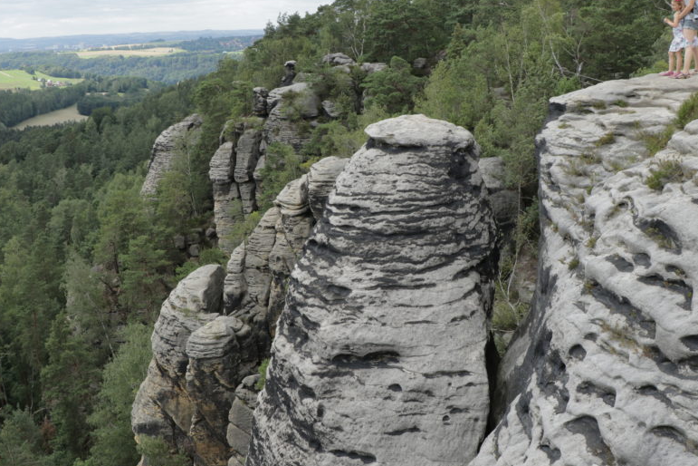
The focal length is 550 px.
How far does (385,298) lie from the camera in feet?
40.8

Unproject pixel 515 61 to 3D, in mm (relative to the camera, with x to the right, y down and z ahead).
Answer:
(9009, -9259, 29880)

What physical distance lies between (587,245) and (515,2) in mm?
41940

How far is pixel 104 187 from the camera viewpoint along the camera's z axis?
7856 centimetres

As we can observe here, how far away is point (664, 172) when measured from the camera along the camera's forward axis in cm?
883

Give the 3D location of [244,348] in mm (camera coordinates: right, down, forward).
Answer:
(-4701, 5219, 24455)

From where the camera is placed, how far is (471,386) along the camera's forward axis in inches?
465

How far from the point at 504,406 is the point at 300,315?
517 centimetres

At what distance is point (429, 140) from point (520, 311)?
20.7 feet

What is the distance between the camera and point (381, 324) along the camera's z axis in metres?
12.2

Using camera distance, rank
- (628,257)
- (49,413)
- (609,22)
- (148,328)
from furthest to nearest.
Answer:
(49,413), (148,328), (609,22), (628,257)

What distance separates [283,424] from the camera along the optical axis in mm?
12829

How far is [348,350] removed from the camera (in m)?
12.2

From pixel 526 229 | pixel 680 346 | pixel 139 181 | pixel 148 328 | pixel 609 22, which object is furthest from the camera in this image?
pixel 139 181

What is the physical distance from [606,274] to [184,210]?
143 feet

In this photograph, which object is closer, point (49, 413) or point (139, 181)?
point (49, 413)

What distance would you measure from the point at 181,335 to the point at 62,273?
109ft

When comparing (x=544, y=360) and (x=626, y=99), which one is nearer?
(x=544, y=360)

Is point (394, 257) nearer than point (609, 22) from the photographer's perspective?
Yes

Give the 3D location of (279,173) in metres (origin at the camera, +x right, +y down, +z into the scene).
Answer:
(-4.78, -4.04, 37.58)

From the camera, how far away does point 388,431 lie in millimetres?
11641

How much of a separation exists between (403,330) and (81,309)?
36275 mm

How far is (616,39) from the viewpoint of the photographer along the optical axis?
26627 millimetres
